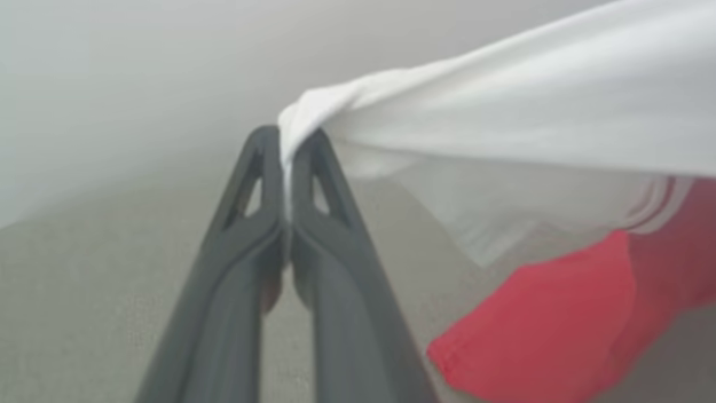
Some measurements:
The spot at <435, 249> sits 18.4in from the camera.
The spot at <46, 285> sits 19.2in from the camera.
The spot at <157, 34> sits 25.0in from the camera.
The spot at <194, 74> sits 26.9in from the camera.
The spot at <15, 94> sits 25.7in from the camera.
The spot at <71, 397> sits 16.1in from the camera.
